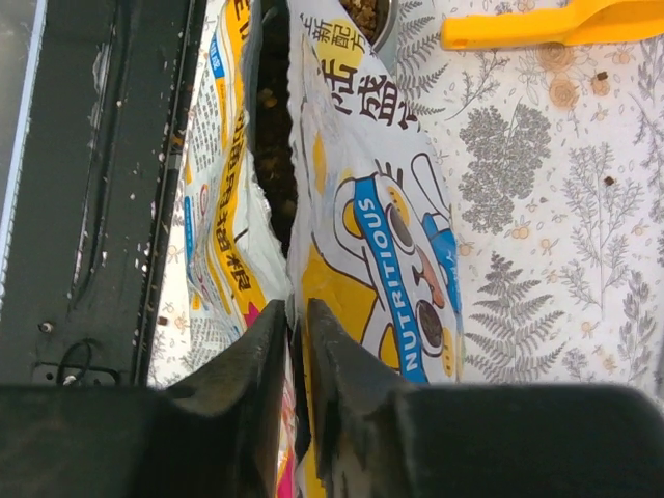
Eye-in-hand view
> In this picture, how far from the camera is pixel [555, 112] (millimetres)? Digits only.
448
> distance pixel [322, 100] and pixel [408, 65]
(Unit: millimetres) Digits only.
269
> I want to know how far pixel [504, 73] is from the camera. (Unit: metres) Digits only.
0.442
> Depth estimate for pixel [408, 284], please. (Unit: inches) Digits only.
8.1
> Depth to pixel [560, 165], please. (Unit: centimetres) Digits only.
44.6
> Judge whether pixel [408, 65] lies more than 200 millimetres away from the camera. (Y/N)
Y
